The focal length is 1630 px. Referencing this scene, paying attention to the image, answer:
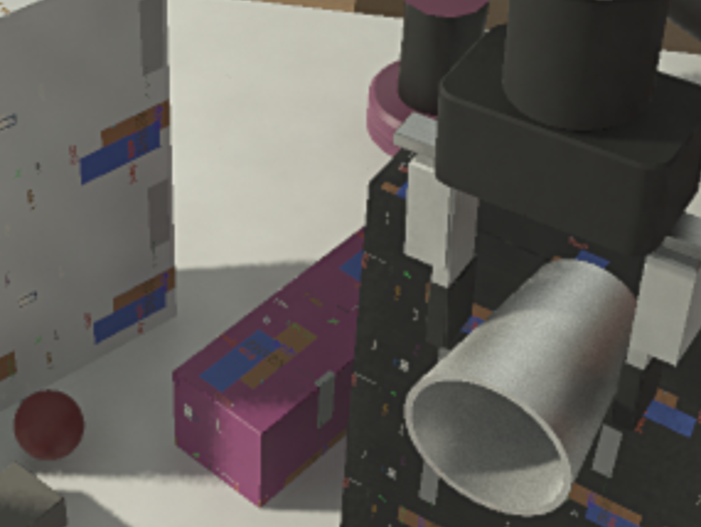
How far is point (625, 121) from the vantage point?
52.5 cm

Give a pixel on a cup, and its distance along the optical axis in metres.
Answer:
(542, 370), 0.597 metres

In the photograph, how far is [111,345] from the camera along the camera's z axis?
103.5 centimetres

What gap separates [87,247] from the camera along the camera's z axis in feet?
3.16

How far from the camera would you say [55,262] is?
37.46 inches

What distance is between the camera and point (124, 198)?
0.96 metres

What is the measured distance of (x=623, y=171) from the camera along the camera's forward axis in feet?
1.70

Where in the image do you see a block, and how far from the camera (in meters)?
[13,515], 0.908 meters

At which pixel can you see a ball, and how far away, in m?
(47, 424), 0.944 m
